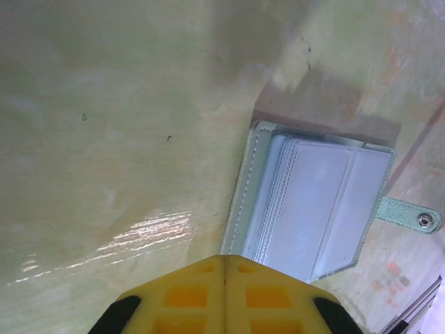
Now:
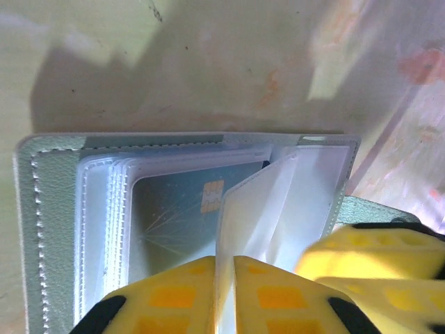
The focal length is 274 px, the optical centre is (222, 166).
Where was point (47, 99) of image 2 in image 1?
[261, 105]
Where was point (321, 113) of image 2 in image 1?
[372, 132]
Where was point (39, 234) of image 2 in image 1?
[248, 176]
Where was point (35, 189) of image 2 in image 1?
[254, 149]
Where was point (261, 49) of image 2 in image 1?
[348, 87]
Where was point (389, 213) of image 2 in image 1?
[416, 210]
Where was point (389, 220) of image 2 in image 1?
[417, 215]
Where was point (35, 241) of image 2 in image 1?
[245, 180]
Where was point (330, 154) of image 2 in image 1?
[377, 162]
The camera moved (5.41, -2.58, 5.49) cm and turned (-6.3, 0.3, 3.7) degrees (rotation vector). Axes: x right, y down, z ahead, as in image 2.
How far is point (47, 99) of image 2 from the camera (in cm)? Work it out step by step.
In image 1: (261, 105)
Lens distortion: small
With the camera's turn undone = (261, 105) rotated by (6.3, -0.3, -3.7) degrees = (256, 70)
Shift in x = 256 - 47 = 209 px
Pixels from centre = 256 - 222 = 34 px
Depth = (focal length × move right - pixels from centre × move ahead) / shift = (274 × 5.41 - 34 × 5.49) / 209 = (1482.34 - 186.66) / 209 = 1295.68 / 209 = 6.2 cm
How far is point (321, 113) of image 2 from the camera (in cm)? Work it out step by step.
In image 1: (372, 132)
Lens distortion: small
With the camera's turn undone = (372, 132) rotated by (6.3, -0.3, -3.7) degrees = (370, 91)
Shift in x = 370 - 321 = 49 px
Pixels from centre = 370 - 222 = 148 px
Depth = (focal length × move right - pixels from centre × move ahead) / shift = (274 × 5.41 - 148 × 5.49) / 49 = (1482.34 - 812.52) / 49 = 669.82 / 49 = 13.7 cm
